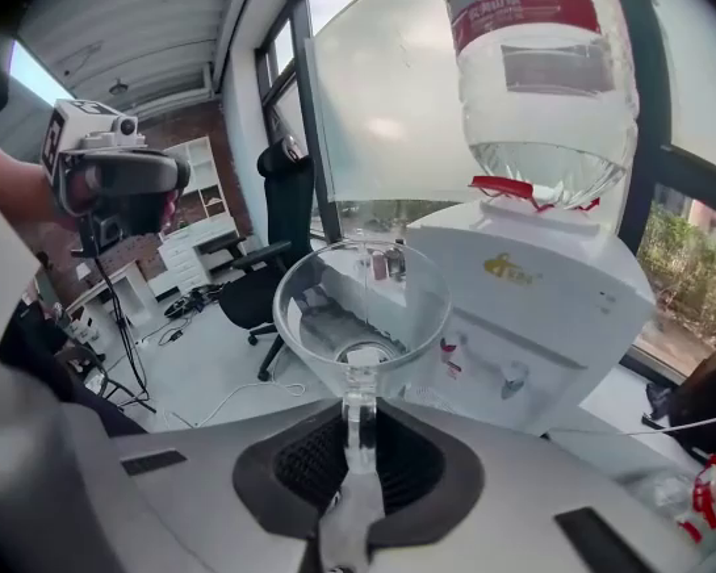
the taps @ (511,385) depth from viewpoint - 20.5 centimetres
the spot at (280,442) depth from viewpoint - 5.2 centimetres
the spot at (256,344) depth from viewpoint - 129.4 centimetres
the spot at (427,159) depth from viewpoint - 82.3 centimetres
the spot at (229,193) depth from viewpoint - 254.3 centimetres
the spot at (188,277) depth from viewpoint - 219.1 centimetres
